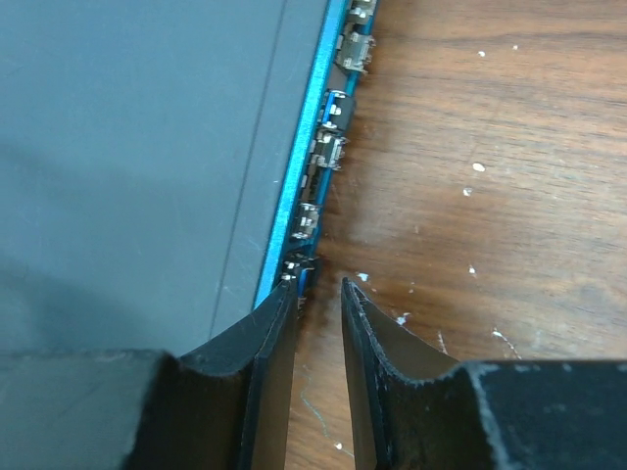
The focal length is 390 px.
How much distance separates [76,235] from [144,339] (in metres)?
0.06

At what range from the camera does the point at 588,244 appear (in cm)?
14.4

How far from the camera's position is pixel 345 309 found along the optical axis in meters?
0.14

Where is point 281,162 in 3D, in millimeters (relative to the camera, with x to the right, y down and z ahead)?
(-14, -28, 137)

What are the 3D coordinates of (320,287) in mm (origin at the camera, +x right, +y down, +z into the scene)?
(0, 22, 183)

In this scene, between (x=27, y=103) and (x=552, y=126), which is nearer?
(x=552, y=126)

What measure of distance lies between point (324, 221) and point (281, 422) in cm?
9.4

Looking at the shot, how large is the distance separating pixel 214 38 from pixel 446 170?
0.10 metres

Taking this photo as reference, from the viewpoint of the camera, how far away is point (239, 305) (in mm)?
150

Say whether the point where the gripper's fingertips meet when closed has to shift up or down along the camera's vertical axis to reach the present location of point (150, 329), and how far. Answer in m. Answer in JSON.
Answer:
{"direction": "down", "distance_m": 0.021}

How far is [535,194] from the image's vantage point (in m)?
0.15

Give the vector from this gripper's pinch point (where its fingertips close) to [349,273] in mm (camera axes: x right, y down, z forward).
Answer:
(14, -3, 28)

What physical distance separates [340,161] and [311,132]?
41 millimetres

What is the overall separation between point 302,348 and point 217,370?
128 mm

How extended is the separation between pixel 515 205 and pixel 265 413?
12.4cm

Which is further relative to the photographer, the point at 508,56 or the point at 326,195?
the point at 326,195

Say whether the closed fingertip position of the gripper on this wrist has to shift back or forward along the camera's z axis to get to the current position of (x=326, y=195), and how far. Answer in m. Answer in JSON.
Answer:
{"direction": "forward", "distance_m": 0.027}

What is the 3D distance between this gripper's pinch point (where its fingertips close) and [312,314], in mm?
41

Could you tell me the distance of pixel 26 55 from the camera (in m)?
0.17

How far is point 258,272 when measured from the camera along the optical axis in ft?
0.48

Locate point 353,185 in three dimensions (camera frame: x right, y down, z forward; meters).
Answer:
(0.014, -0.025, 0.172)

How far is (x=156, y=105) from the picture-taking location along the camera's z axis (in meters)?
0.15

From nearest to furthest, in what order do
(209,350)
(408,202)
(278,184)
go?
1. (209,350)
2. (278,184)
3. (408,202)

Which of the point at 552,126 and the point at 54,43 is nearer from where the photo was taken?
the point at 552,126

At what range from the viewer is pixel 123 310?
0.17m

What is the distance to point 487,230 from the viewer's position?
155 millimetres

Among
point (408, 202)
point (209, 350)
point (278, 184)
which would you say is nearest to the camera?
point (209, 350)
